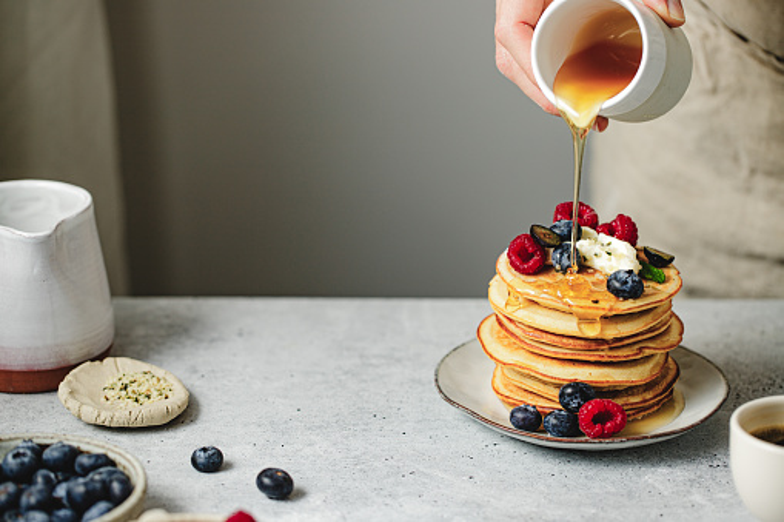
The white plate located at 492,413 appears at a camera distance of 75 cm.
Physically, the pancake located at 566,367 is about 9 cm in length.
The distance of the pancake located at 566,367 from the small ceramic dish located at 110,413 is about 25 cm.
The camera sees the pancake located at 566,367 at a depth of 73 cm.
The overall length of the white plate located at 492,413 works out to 16 cm.
The actual length of the small ceramic dish located at 110,413 is close to 7 cm.
